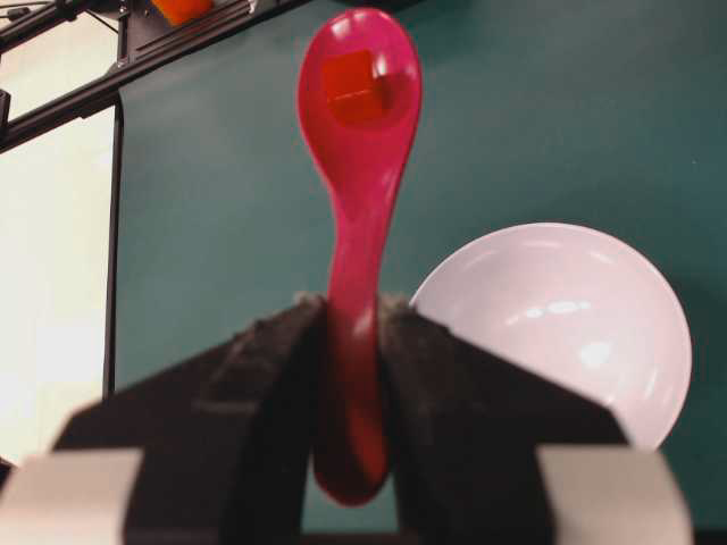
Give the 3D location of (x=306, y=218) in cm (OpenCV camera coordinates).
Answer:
(-4.1, -5.0, 57.2)

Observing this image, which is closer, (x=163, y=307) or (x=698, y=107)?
(x=698, y=107)

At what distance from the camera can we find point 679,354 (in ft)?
1.223

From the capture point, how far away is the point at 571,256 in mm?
427

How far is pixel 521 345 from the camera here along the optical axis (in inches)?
17.61

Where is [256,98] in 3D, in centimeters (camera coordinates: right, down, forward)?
(-9.2, -16.5, 65.9)

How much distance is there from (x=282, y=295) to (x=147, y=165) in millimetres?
223

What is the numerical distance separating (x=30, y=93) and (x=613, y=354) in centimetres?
68.7

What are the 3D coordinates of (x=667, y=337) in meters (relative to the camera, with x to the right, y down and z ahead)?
(0.161, 0.029, 0.385)

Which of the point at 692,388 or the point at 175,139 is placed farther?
the point at 175,139

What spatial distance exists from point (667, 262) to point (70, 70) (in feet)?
2.125

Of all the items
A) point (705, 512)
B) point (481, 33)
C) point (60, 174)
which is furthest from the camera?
point (60, 174)

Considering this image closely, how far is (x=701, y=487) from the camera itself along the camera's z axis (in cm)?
38.4

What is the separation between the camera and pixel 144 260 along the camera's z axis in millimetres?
622

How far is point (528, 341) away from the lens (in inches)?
17.59

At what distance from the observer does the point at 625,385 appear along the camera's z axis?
408mm

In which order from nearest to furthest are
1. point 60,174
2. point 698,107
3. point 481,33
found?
point 698,107
point 481,33
point 60,174

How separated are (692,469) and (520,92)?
291 mm

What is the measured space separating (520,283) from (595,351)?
2.32 inches

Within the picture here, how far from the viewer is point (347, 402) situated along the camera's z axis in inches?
5.96

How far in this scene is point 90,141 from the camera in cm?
77.2

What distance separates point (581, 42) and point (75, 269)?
0.482m

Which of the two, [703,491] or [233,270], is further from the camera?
[233,270]
